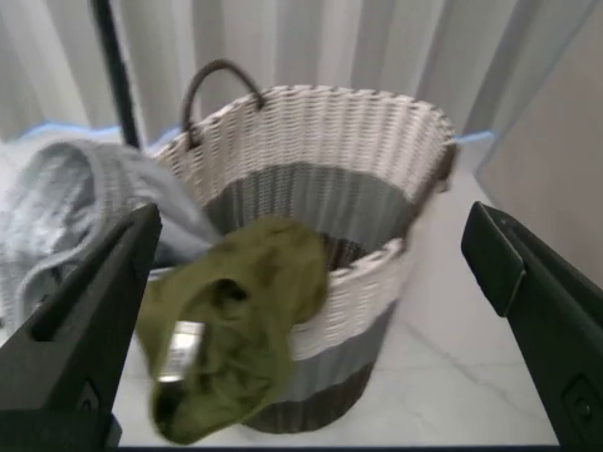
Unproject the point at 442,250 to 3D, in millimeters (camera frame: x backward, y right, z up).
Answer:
(-1031, 352, -61)

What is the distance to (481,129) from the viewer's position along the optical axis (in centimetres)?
138.2

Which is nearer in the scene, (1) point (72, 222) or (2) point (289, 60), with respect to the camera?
(1) point (72, 222)

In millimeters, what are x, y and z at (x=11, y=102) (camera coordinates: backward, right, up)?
(-1132, -846, 362)

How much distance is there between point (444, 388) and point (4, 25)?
1370 mm

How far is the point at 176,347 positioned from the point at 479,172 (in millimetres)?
1133

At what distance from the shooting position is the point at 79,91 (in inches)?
45.04

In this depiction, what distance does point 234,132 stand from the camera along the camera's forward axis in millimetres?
588

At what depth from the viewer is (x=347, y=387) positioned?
626 mm

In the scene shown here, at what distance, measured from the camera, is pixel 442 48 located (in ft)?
3.78

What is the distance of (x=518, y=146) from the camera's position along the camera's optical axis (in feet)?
3.57

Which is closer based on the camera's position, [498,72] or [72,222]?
[72,222]

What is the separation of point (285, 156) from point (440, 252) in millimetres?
533

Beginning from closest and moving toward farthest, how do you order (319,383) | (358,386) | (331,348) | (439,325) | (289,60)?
(331,348), (319,383), (358,386), (439,325), (289,60)

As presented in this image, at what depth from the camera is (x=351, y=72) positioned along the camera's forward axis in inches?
44.77

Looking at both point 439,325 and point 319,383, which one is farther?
point 439,325

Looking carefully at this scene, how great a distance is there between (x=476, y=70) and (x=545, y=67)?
0.22 meters

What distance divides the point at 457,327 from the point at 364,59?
74.0 centimetres

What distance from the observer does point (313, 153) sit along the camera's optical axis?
2.284 feet

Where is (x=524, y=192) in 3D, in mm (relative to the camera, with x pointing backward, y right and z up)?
(-1059, 570, 85)

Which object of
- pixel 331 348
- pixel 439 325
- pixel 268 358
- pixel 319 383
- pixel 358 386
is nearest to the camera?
pixel 268 358

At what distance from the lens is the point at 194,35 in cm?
102.3

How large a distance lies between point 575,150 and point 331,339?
811 mm
